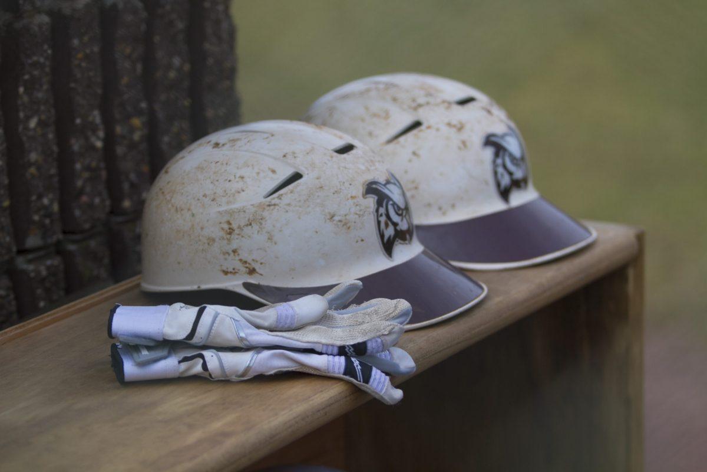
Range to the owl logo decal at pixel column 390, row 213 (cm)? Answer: 100.0 cm
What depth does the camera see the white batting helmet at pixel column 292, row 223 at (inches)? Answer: 37.6 in
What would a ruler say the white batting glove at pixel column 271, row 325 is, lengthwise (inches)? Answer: 7.9 in
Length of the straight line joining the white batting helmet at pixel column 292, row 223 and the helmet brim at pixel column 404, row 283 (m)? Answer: 0.102 m
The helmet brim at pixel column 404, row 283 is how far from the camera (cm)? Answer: 98.7 cm
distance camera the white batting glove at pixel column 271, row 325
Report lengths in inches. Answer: 33.9 in
